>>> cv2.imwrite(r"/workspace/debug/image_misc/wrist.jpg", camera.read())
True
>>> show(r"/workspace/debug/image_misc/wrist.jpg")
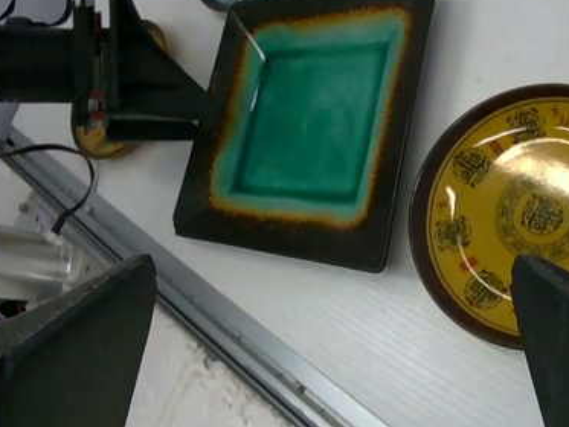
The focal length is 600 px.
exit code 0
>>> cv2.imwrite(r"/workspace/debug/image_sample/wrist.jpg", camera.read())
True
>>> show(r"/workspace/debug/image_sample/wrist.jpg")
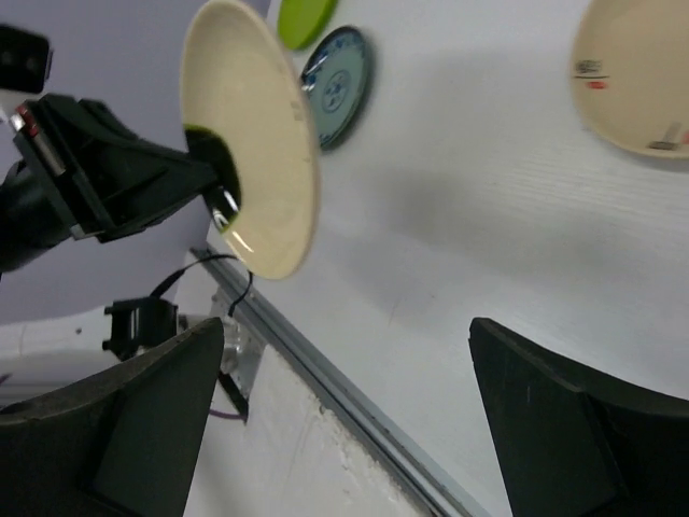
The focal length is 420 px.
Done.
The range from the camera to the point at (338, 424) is 416mm.
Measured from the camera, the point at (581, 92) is 268mm away.
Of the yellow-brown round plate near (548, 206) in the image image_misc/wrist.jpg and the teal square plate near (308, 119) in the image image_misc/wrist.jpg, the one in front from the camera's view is the yellow-brown round plate.
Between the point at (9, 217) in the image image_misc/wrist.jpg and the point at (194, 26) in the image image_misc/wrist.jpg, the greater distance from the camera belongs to the point at (9, 217) in the image image_misc/wrist.jpg.
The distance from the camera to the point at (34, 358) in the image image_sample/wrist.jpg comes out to 493mm.
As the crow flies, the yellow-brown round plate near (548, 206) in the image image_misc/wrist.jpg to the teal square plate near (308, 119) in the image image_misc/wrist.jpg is 190mm.
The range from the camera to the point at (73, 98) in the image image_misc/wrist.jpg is 424mm.
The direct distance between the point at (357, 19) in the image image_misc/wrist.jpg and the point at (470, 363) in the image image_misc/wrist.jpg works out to 249mm.
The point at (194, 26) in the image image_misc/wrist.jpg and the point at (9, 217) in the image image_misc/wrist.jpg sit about 315mm from each other.
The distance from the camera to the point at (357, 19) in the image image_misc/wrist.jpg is 426mm.
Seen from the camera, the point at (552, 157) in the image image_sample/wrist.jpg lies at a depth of 289mm.
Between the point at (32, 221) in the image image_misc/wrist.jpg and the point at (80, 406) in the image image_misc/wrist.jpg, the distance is 602mm.
